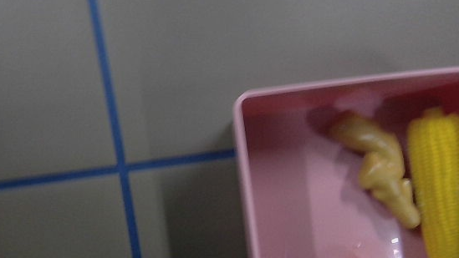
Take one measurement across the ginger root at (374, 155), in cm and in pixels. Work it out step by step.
Physical span ≈ 13.7 cm
Edges: (348, 111), (417, 225)
Span in pixels = √((417 − 348)² + (225 − 111)²) = 133 px
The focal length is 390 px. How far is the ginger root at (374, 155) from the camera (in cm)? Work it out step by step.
Distance from the camera = focal length × physical span / span in pixels = 390 × 13.7 / 133 = 40.2 cm
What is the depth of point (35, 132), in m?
0.41
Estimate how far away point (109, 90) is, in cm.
41.0
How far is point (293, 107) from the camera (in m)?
0.40
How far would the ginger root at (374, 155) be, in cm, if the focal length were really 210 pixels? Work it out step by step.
Distance from the camera = focal length × physical span / span in pixels = 210 × 13.7 / 133 = 21.6 cm
